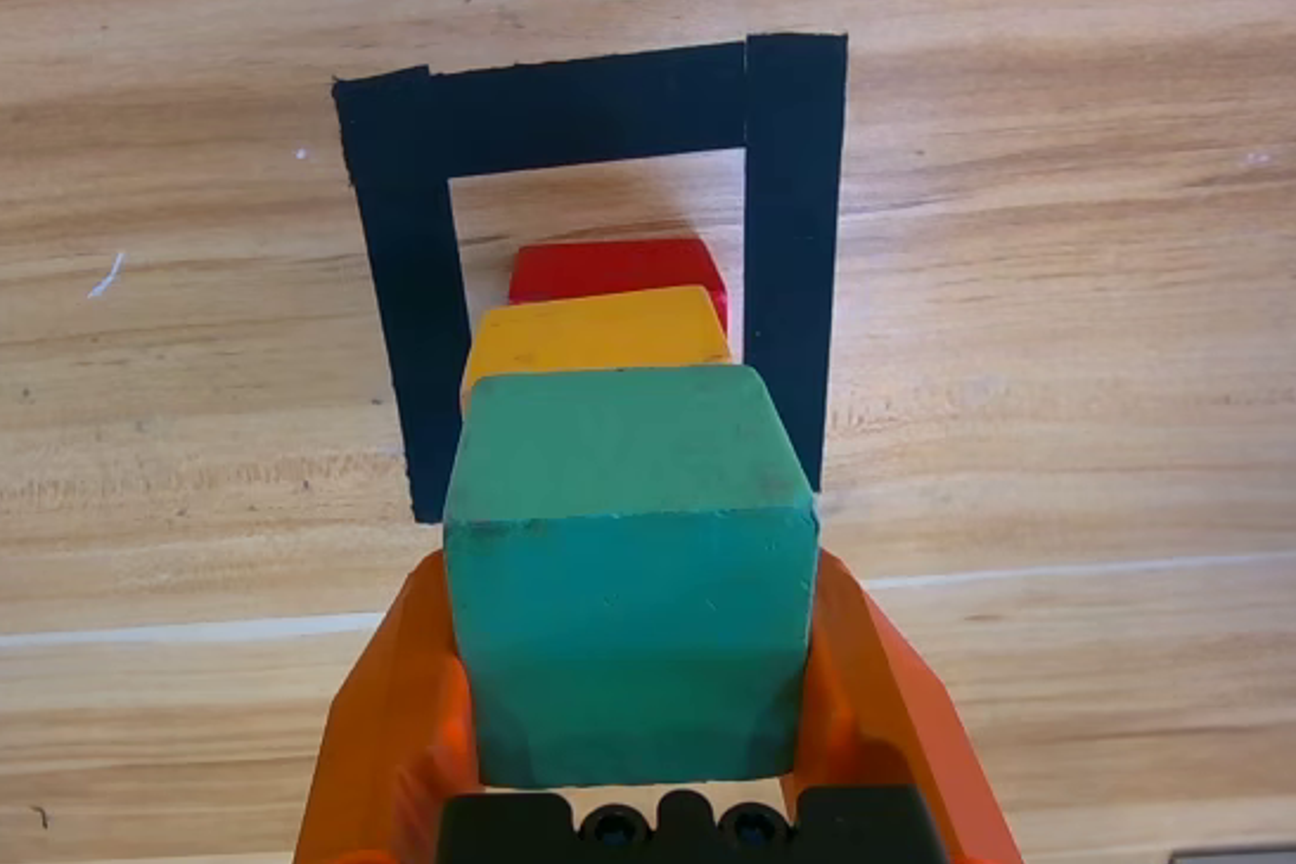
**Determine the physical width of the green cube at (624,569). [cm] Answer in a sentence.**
Side to side, the width of the green cube at (624,569) is about 4.2 centimeters.

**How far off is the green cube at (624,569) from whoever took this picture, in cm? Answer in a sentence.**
From the lens, the green cube at (624,569) is about 10.5 centimeters away.

